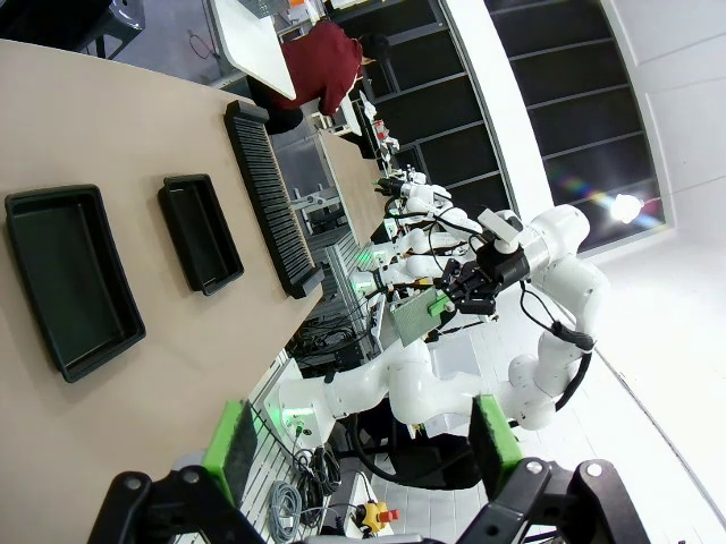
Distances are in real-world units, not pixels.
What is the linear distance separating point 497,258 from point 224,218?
0.473m

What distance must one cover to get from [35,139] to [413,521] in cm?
262.1

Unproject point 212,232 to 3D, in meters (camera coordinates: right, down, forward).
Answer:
(-0.264, -0.079, 0.685)

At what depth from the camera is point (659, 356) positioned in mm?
2650

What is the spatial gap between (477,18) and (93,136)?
16.467 feet

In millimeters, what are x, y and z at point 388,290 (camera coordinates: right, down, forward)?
(144, 72, 2306)

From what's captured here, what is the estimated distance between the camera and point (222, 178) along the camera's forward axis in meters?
0.781

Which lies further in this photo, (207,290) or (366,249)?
(366,249)

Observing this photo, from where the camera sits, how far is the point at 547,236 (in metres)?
0.685

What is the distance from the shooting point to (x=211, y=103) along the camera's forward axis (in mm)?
797

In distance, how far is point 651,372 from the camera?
256.3 centimetres

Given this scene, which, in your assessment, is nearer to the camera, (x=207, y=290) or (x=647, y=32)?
(x=207, y=290)

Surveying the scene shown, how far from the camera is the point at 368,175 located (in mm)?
2757

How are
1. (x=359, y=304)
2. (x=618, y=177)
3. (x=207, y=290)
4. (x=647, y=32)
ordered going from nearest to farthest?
1. (x=207, y=290)
2. (x=359, y=304)
3. (x=647, y=32)
4. (x=618, y=177)

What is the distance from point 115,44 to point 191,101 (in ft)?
4.890

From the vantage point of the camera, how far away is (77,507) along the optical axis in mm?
280

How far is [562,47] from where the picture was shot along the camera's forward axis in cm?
404.8

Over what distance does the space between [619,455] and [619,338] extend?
4.380ft

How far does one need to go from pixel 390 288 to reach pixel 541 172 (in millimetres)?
3268

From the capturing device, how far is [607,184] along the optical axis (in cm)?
443.0

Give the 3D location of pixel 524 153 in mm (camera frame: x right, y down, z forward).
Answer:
(1933, -1488, 4495)

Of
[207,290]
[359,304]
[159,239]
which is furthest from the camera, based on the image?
[359,304]

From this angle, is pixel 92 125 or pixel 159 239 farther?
pixel 159 239
